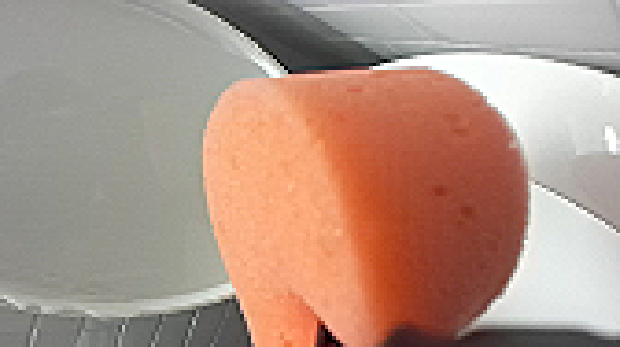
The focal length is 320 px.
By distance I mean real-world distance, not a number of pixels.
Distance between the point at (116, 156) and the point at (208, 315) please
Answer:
I'd say 0.600 meters.
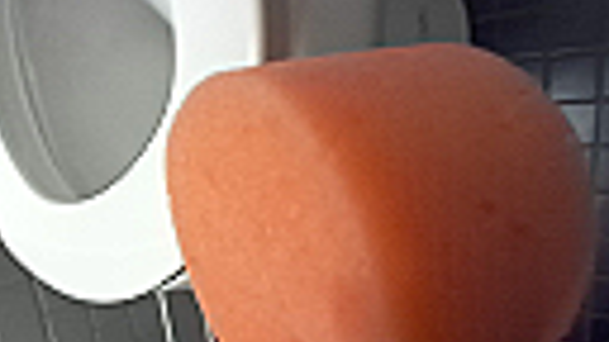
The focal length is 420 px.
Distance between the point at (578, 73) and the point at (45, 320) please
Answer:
I'd say 0.943 meters.
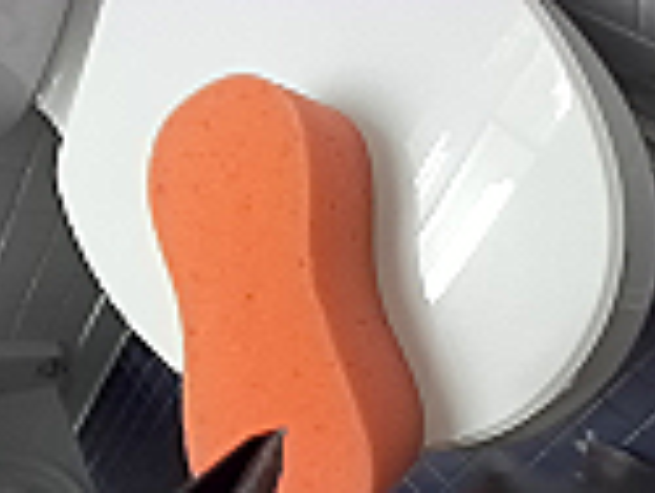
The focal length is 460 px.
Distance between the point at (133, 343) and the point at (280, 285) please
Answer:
I'd say 1.072 meters.
